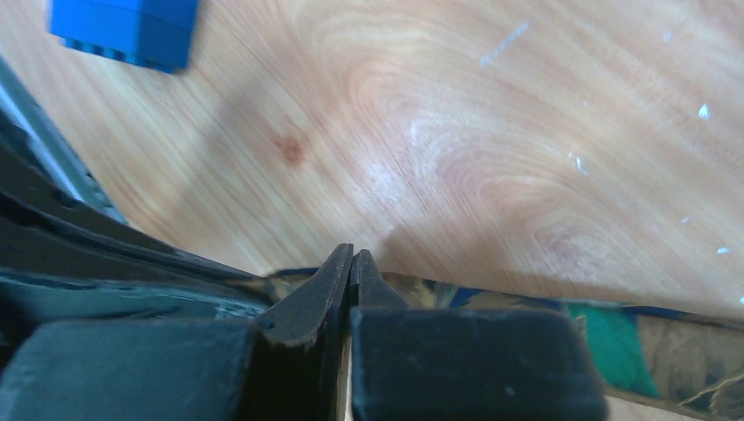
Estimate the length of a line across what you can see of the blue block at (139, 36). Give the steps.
True size ≈ 6.5 cm
Opposite edges: (60, 36), (191, 36)
Apparent size = 191 − 60 = 131 px
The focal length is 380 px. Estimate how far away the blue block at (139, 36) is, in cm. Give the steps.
Distance = focal length × true size / apparent size = 380 × 6.5 / 131 = 18.9 cm
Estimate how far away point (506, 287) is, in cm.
15.5
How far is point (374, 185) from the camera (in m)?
0.172
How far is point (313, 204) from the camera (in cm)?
18.4
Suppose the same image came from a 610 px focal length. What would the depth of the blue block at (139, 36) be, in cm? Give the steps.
Distance = focal length × true size / apparent size = 610 × 6.5 / 131 = 30.3 cm
